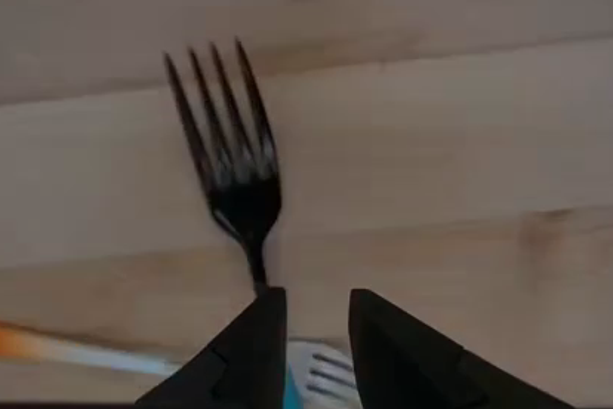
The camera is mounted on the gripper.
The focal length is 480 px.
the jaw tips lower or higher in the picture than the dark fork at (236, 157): lower
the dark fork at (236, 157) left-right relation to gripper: left
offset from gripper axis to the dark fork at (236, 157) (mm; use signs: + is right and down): [-23, -28]
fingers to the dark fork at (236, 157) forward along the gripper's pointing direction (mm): 40
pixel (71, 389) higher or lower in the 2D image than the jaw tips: lower
